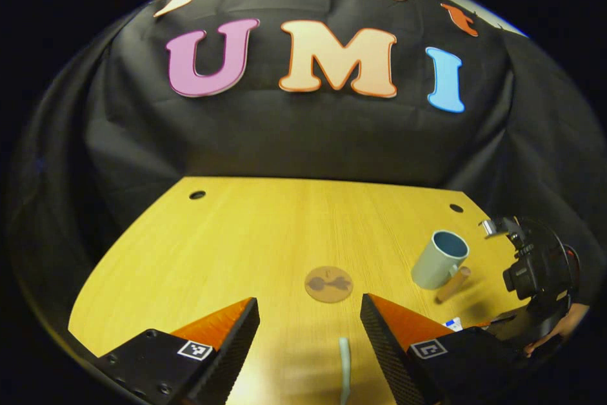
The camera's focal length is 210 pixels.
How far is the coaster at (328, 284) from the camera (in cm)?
33.9
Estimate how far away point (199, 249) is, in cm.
37.2
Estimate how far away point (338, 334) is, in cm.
24.3
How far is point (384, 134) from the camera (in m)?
0.60
